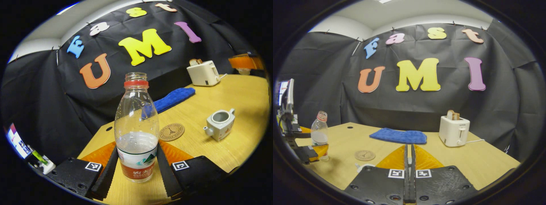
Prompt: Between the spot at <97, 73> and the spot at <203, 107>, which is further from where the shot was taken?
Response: the spot at <97, 73>

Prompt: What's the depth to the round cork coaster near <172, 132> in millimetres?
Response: around 266 mm

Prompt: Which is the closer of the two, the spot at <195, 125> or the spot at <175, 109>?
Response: the spot at <195, 125>

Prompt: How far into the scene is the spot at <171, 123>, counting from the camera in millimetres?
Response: around 317 mm

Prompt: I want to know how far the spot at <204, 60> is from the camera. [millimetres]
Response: around 510 mm

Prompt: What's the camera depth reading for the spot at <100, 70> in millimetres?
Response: around 639 mm

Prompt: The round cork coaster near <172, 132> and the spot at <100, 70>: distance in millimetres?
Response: around 682 mm

